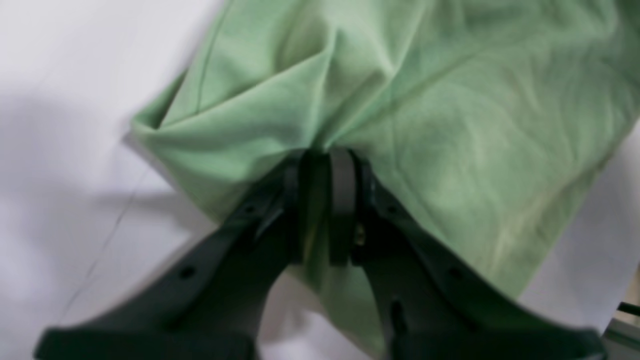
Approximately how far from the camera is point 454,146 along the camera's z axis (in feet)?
0.435

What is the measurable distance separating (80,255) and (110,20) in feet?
0.301

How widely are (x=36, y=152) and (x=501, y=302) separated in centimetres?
15.5

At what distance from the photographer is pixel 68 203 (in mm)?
103

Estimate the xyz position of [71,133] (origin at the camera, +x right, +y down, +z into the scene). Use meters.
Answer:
(-0.097, -0.019, 0.102)

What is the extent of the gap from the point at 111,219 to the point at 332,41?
113 mm

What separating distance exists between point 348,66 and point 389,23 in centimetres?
3.2

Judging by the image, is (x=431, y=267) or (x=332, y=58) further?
(x=332, y=58)

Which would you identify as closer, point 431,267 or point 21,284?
point 431,267

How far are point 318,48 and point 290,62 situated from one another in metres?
0.013

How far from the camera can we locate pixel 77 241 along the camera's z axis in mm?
105

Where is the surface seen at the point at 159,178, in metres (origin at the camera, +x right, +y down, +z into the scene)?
(-0.067, -0.002, 0.109)

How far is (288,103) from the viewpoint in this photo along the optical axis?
0.105m

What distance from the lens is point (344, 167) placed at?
9.5 cm

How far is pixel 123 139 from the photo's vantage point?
0.347 feet

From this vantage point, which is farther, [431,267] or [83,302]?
[83,302]

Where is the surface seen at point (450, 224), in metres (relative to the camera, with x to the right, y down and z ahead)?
(0.062, 0.020, 0.134)

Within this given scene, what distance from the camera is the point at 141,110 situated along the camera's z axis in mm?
105

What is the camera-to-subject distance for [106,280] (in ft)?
0.354

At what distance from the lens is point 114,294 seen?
4.28 inches

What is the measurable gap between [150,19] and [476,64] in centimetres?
15.0
